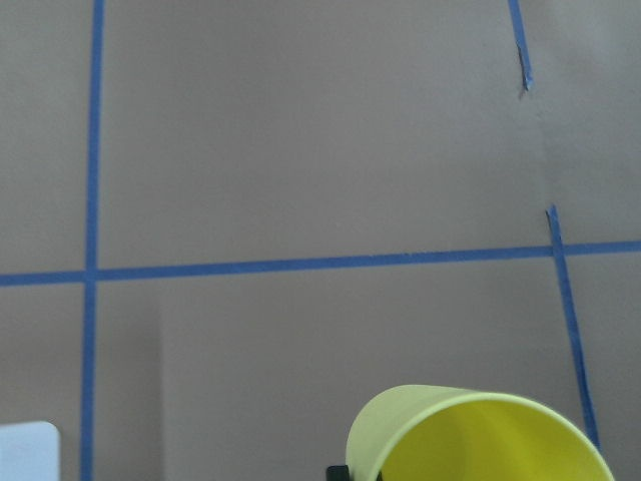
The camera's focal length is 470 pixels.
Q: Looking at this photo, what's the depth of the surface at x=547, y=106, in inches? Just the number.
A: 17.3
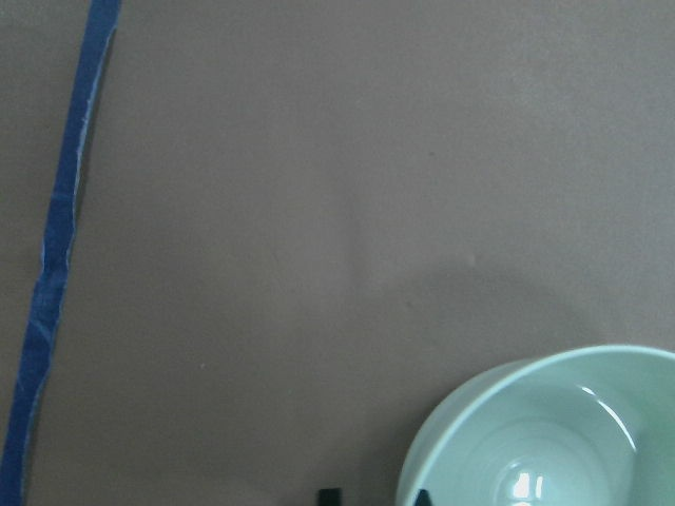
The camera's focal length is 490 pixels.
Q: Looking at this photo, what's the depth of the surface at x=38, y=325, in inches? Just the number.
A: 6.3
